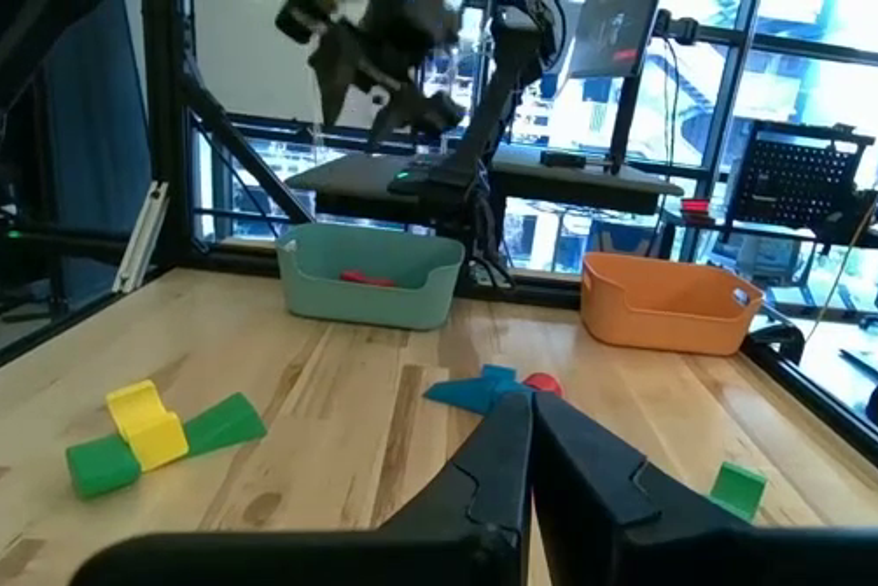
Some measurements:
Relative to the hand, does the green block at (x=104, y=464) fall on the left or right?

left

how far is the green block at (x=104, y=464) in front of gripper along the direction its pointing
Give it in cm. Round it.

18cm

In its own camera frame, must the tool tip rise or drop to point straight at the green block at (x=104, y=464)?

down

